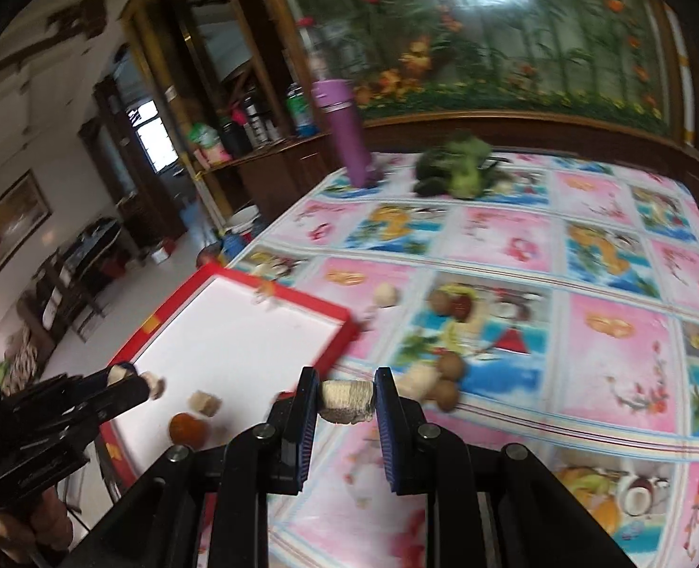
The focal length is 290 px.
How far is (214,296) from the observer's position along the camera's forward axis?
36.5 cm

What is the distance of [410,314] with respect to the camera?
0.26 m

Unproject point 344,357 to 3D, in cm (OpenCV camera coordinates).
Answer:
(-0.5, 6.3, 24.7)

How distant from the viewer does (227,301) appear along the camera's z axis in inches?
13.65

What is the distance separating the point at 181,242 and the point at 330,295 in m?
3.40

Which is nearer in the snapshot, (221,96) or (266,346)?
(266,346)

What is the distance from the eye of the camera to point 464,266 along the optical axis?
0.951ft

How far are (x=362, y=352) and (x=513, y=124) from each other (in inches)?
45.33

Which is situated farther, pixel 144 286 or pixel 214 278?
pixel 144 286

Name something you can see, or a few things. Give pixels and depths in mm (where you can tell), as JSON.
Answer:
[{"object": "similar pale chunk", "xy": [347, 400], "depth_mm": 104}, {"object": "orange-brown fruit", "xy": [188, 430], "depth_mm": 191}, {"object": "flowered tablecloth", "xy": [610, 273]}]

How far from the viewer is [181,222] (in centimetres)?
325.3

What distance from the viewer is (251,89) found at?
5.242 ft

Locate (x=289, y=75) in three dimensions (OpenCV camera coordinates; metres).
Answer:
(-0.332, -1.178, 1.313)

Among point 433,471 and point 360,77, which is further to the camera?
point 360,77

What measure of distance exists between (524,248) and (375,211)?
0.23m

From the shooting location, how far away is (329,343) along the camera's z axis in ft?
0.75

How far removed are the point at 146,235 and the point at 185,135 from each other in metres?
2.40

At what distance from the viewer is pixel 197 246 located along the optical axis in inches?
106.91
